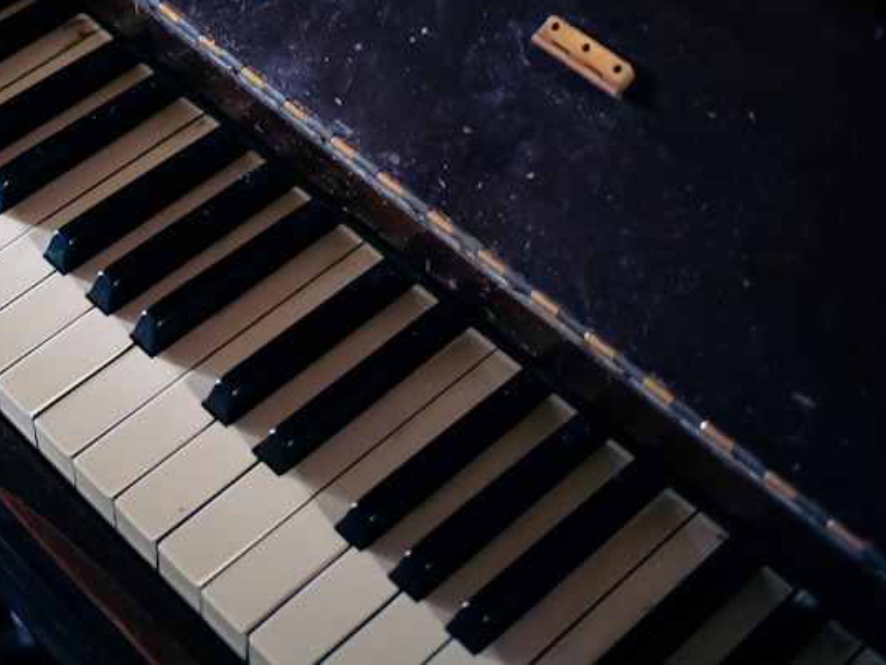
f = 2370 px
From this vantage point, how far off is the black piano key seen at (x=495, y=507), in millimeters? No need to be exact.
Approximately 812 mm

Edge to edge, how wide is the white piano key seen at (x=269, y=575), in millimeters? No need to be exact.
Approximately 21 mm

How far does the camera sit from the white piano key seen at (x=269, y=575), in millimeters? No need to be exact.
Approximately 802 mm

